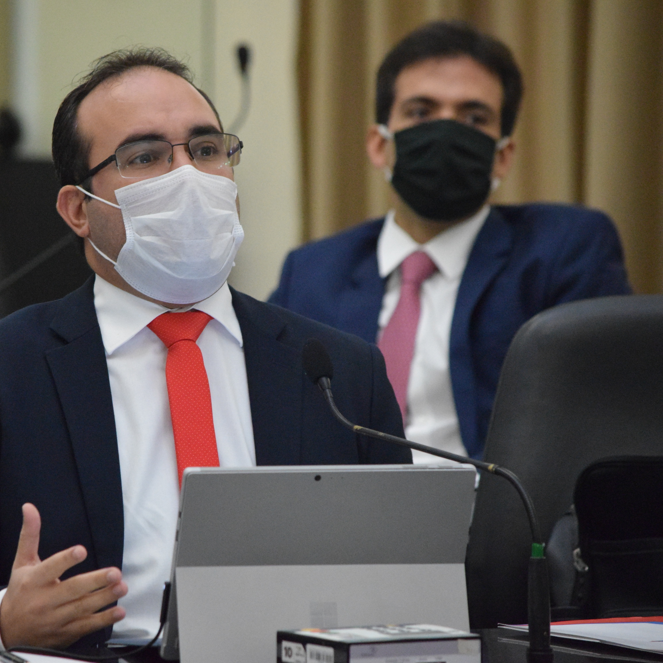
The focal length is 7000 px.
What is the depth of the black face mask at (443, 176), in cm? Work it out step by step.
Endpoints: (392, 170), (492, 170)
Actual span ≈ 12.1 cm
Span in the image = 492 - 392 = 100 px
Depth = focal length · actual span / span in the image = 7000 · 12.1 / 100 = 847.0 cm
